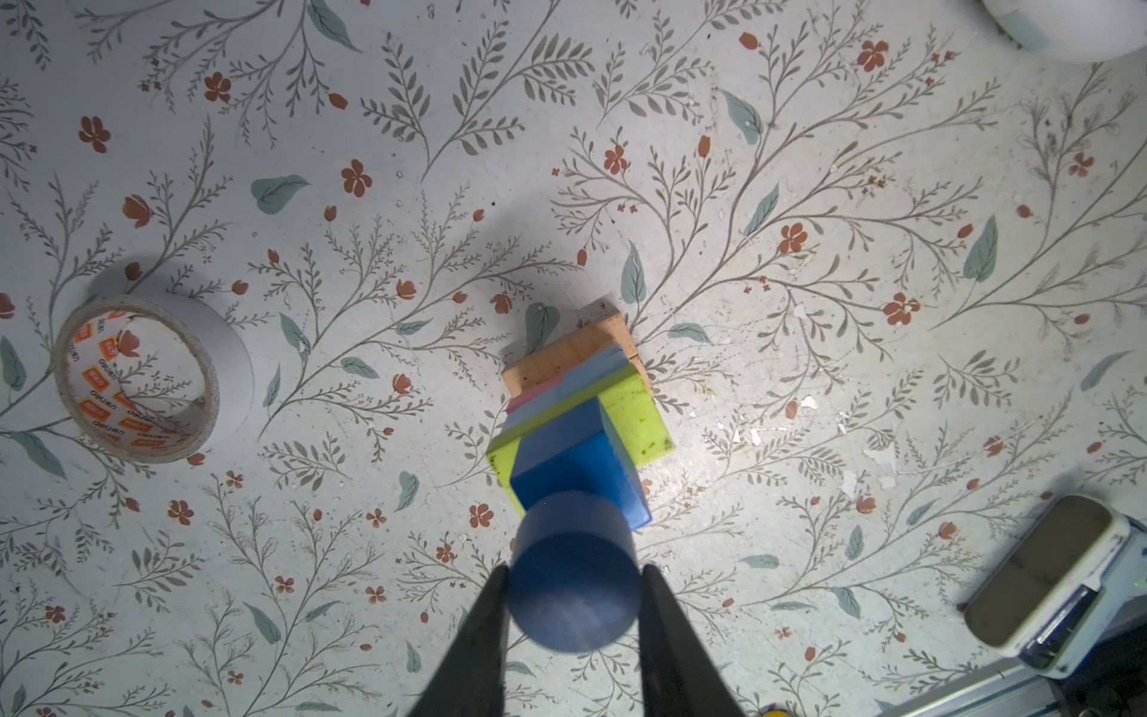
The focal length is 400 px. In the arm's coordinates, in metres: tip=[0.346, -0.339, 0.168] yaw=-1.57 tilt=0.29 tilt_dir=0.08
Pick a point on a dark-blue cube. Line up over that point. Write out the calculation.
Dark-blue cube: at (577, 472)
Going straight down, the gripper lands at: (570, 592)
Gap right in the picture ≈ 0.001 m
Gap up in the picture ≈ 0.018 m
Picture right, in the arm's axes = (cos(yaw), sin(yaw)) = (cos(-1.57), sin(-1.57)) = (0.001, -1.000)
Picture up, in the arm's axes = (-sin(yaw), cos(yaw)) = (1.000, 0.001)
Move = gap right × picture right + gap up × picture up = 0.001 × (0.001, -1.000) + 0.018 × (1.000, 0.001) = (0.018, -0.001) m
Goal = tip + move = (0.346, -0.339) + (0.018, -0.001) = (0.364, -0.340) m
Length of the move = √(0.018² + (-0.001)²) = 0.018 m
Lined up to begin with (within 0.02 m)? 0.018 < 0.02, so yes
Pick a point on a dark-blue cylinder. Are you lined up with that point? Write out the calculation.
Dark-blue cylinder: at (574, 559)
Going straight down, the gripper lands at: (570, 592)
Gap right in the picture ≈ 0.001 m
Gap up in the picture ≈ 0.011 m
Picture right, in the arm's axes = (cos(yaw), sin(yaw)) = (cos(-1.57), sin(-1.57)) = (0.001, -1.000)
Picture up, in the arm's axes = (-sin(yaw), cos(yaw)) = (1.000, 0.001)
Move = gap right × picture right + gap up × picture up = 0.001 × (0.001, -1.000) + 0.011 × (1.000, 0.001) = (0.011, -0.001) m
Goal = tip + move = (0.346, -0.339) + (0.011, -0.001) = (0.357, -0.340) m
Length of the move = √(0.011² + (-0.001)²) = 0.011 m
Lined up (within 0.02 m)? 0.011 < 0.02, so yes
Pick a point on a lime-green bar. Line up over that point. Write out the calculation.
Lime-green bar: at (640, 416)
Going straight down, the gripper lands at: (570, 592)
Gap right in the picture ≈ 0.023 m
Gap up in the picture ≈ 0.024 m
Picture right, in the arm's axes = (cos(yaw), sin(yaw)) = (cos(-1.57), sin(-1.57)) = (0.001, -1.000)
Picture up, in the arm's axes = (-sin(yaw), cos(yaw)) = (1.000, 0.001)
Move = gap right × picture right + gap up × picture up = 0.023 × (0.001, -1.000) + 0.024 × (1.000, 0.001) = (0.024, -0.023) m
Goal = tip + move = (0.346, -0.339) + (0.024, -0.023) = (0.370, -0.362) m
Length of the move = √(0.024² + (-0.023)²) = 0.033 m
Lined up to begin with (within 0.02 m)? 0.033 ≥ 0.02, so no
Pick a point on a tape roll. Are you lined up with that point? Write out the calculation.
Tape roll: at (142, 378)
Going straight down, the gripper lands at: (570, 592)
Gap right in the picture ≈ -0.266 m
Gap up in the picture ≈ 0.012 m
Picture right, in the arm's axes = (cos(yaw), sin(yaw)) = (cos(-1.57), sin(-1.57)) = (0.001, -1.000)
Picture up, in the arm's axes = (-sin(yaw), cos(yaw)) = (1.000, 0.001)
Move = gap right × picture right + gap up × picture up = -0.266 × (0.001, -1.000) + 0.012 × (1.000, 0.001) = (0.012, 0.266) m
Goal = tip + move = (0.346, -0.339) + (0.012, 0.266) = (0.358, -0.073) m
Length of the move = √(0.012² + 0.266²) = 0.266 m
Lined up (within 0.02 m)? 0.266 ≥ 0.02, so no
